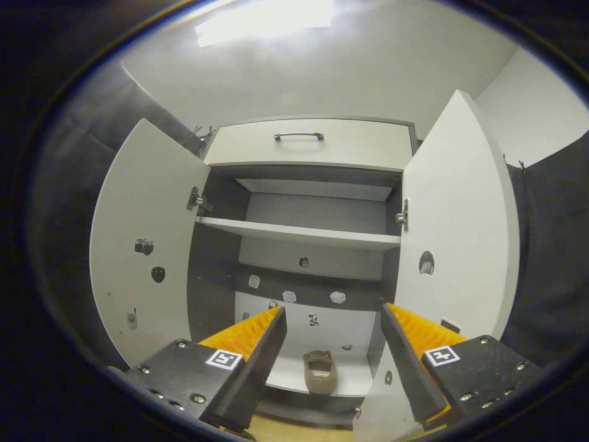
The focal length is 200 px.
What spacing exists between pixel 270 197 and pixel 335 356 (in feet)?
2.288

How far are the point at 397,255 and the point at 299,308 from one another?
1.315ft

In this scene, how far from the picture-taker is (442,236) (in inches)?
6.94

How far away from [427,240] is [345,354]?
1.903 feet

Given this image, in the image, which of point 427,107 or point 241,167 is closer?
point 241,167

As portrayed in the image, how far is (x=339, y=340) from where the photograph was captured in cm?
54.3

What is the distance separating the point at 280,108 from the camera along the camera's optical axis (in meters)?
1.534

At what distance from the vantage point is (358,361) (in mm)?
478

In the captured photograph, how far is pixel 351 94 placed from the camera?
136.7cm

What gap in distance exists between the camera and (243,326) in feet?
0.370

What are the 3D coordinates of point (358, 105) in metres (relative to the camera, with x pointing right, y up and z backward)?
(0.509, 1.176, -1.405)

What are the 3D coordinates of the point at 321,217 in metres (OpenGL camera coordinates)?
(0.089, 0.013, -0.658)

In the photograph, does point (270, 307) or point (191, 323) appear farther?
point (270, 307)

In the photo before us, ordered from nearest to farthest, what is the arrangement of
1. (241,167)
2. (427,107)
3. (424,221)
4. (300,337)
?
(424,221)
(241,167)
(300,337)
(427,107)

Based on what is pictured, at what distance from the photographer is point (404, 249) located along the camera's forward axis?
0.322 meters

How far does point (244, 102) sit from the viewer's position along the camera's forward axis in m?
1.532

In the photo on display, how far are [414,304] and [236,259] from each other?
0.610m
